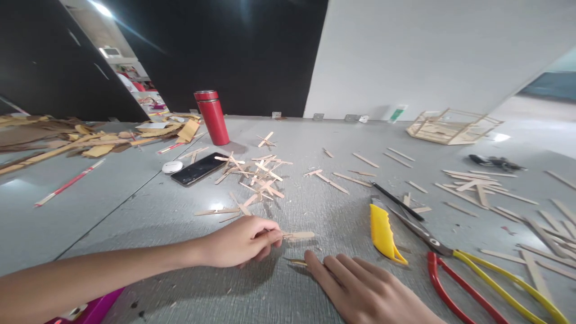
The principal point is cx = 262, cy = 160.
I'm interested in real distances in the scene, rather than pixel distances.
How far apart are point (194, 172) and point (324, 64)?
0.750 m

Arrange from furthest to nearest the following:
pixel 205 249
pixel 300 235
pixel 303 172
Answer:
pixel 303 172 → pixel 300 235 → pixel 205 249

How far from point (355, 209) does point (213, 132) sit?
1.608 ft

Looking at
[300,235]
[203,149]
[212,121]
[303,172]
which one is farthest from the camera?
[203,149]

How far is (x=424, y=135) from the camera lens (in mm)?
569

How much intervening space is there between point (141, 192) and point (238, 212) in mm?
257

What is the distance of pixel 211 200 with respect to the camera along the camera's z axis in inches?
13.02

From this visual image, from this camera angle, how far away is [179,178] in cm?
39.2

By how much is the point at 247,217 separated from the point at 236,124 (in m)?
0.610

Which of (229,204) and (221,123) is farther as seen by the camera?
(221,123)

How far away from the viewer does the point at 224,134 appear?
0.526 meters

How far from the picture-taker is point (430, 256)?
225 millimetres

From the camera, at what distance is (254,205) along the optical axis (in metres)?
0.317

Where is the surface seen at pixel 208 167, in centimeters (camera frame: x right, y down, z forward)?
(-15.6, 2.8, 42.4)

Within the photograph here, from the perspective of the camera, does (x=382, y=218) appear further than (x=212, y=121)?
No

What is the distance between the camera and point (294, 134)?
0.613m

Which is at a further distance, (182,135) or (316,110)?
(316,110)

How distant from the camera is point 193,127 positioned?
639 millimetres

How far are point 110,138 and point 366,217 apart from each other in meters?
0.896

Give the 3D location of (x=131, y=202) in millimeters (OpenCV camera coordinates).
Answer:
(-300, 126, 335)

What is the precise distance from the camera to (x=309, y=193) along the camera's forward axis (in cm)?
34.4

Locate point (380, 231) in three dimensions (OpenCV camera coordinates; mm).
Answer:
(203, 160, 248)

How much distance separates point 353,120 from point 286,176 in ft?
2.057
